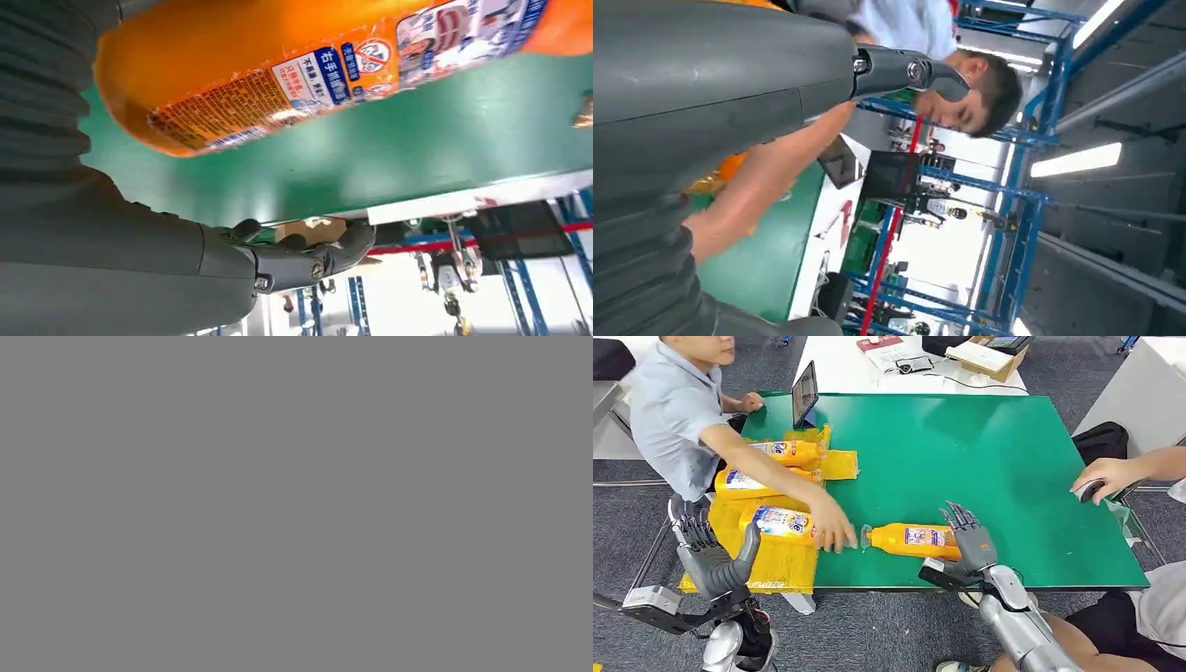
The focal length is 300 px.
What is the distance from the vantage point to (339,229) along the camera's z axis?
0.98 m

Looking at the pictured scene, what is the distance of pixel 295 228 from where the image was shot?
36.93 inches
